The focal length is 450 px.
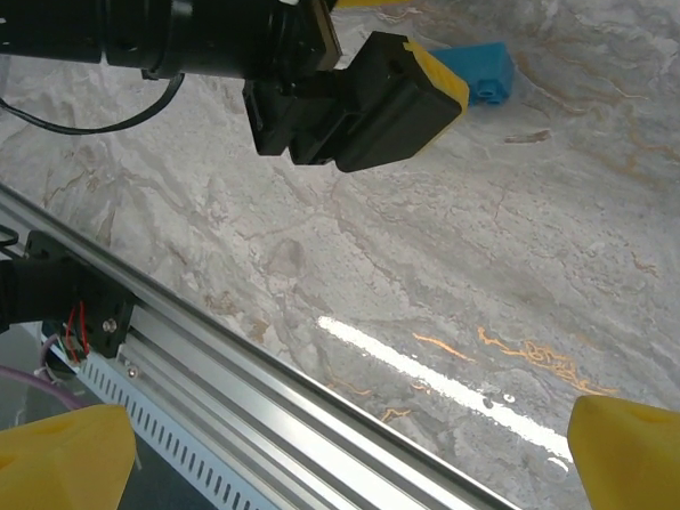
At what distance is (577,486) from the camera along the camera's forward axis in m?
0.23

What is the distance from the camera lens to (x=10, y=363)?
0.56 m

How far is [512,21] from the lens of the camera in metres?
0.25

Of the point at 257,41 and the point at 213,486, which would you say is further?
the point at 213,486

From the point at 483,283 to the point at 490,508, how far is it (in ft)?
0.43

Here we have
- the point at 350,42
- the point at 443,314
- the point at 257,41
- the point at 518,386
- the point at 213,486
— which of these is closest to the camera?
the point at 257,41

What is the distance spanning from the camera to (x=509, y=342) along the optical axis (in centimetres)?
25.1

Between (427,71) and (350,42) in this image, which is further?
(350,42)

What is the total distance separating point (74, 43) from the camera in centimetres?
13.9

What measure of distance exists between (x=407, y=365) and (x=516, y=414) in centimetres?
6.9

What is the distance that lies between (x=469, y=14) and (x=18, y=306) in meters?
0.44

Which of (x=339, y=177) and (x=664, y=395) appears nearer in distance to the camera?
(x=664, y=395)

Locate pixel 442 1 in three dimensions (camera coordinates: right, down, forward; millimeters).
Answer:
(64, -158, 274)

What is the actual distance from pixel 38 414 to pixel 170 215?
32.1 cm

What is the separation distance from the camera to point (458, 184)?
0.27m

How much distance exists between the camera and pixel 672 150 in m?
0.21

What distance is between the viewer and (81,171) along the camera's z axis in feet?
1.57

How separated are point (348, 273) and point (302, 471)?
150 mm

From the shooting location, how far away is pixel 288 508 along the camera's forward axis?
0.33 metres

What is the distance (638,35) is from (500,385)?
0.648 ft

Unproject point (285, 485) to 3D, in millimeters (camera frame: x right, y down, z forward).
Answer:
(-40, 171, 331)

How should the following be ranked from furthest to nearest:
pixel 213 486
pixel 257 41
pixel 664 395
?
pixel 213 486 > pixel 664 395 > pixel 257 41

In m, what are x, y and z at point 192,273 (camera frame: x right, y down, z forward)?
(-0.127, 0.016, 0.386)
